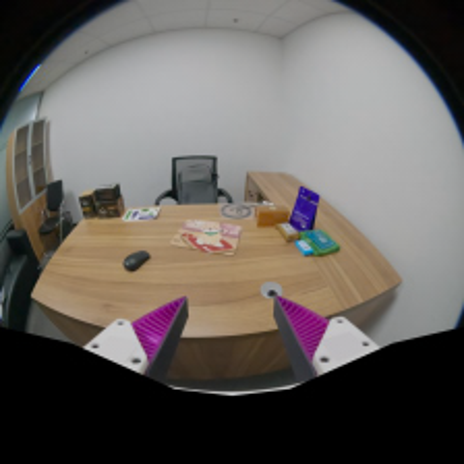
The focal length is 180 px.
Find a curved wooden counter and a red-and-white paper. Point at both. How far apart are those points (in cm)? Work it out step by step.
Curved wooden counter: pixel (208, 280), depth ~ 54.2 cm
Red-and-white paper: pixel (204, 241), depth ~ 70.4 cm
Difference across the image ~ 11.8 cm
Depth difference = 70.4 - 54.2 = 16.2 cm
Distance = sqrt(difference across the image**2 + depth difference**2) = sqrt(11.8**2 + 16.2**2) = 20.0 cm
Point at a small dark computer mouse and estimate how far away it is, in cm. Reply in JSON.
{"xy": [135, 262], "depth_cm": 53.8}
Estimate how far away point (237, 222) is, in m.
0.848
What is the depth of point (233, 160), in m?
1.967
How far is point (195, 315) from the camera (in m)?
0.432
